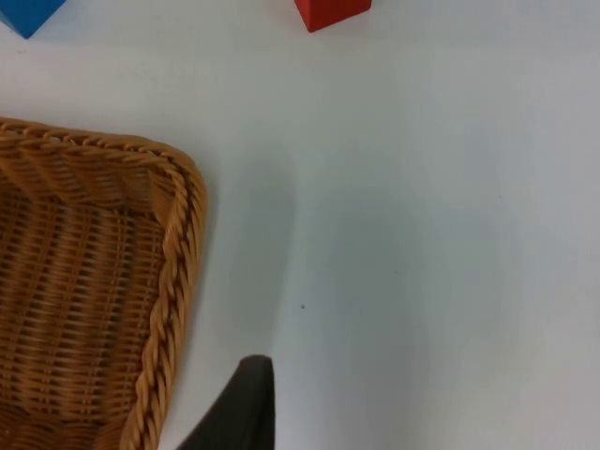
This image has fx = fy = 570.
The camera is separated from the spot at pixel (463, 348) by 35.8 cm.
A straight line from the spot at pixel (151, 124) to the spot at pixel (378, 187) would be 16.1 cm long.
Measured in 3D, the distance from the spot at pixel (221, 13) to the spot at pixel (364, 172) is 15.7 cm.
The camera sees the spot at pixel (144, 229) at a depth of 36.2 cm.
